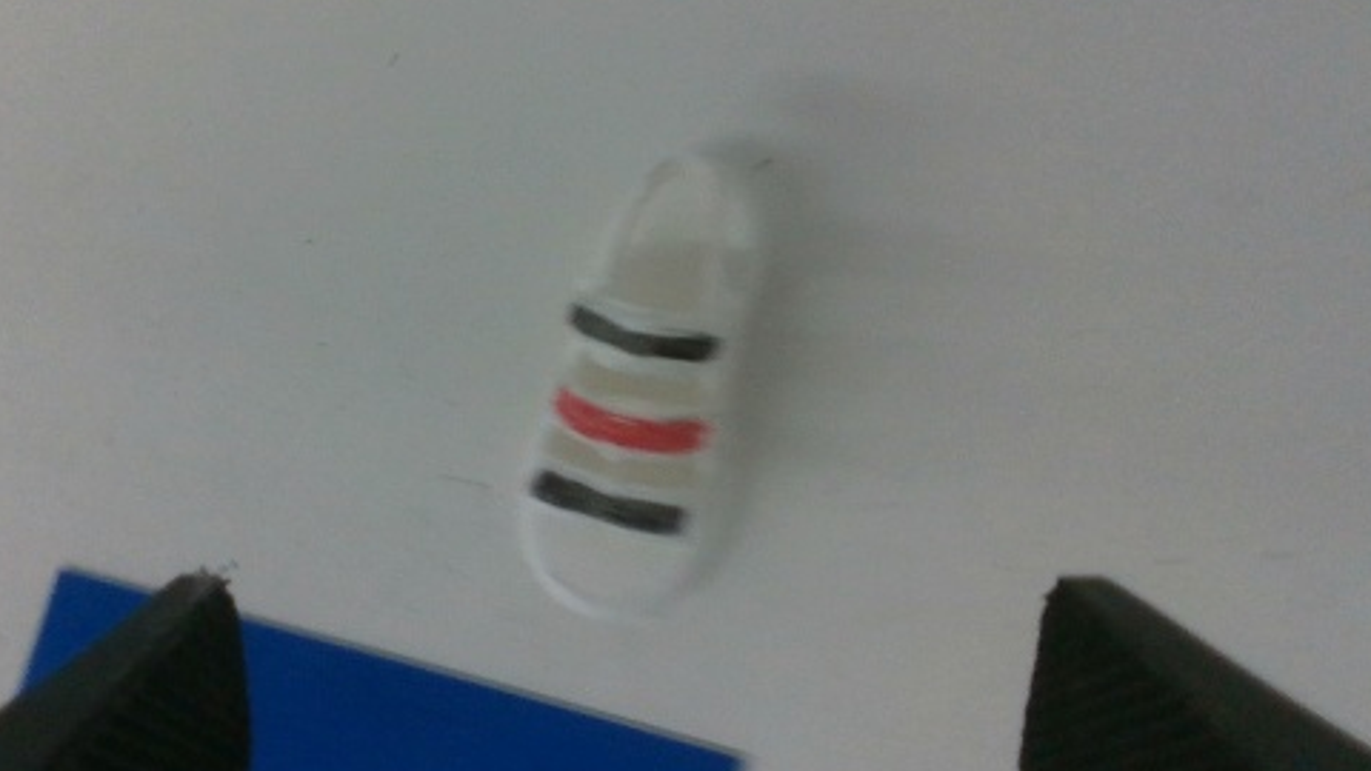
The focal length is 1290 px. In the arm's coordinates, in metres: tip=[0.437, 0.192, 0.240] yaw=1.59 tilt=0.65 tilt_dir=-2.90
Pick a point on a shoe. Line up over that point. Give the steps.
Shoe: pixel (644, 418)
Going straight down, the gripper lands at: (736, 694)
Offset right in the image ~ -0.021 m
Offset up in the image ~ 0.069 m
Image right, in the arm's axes = (cos(yaw), sin(yaw)) = (cos(1.59), sin(1.59)) = (-0.019, 1.000)
Image up, in the arm's axes = (-sin(yaw), cos(yaw)) = (-1.000, -0.019)
Move = offset right * image right + offset up * image up = -0.021 * (-0.019, 1.000) + 0.069 * (-1.000, -0.019) = (-0.069, -0.022) m
Goal = tip + move = (0.437, 0.192) + (-0.069, -0.022) = (0.368, 0.170) m
Length of the move = sqrt((-0.069)**2 + (-0.022)**2) = 0.072 m
Lined up before moving (within 0.02 m)? 0.072 >= 0.02, so no
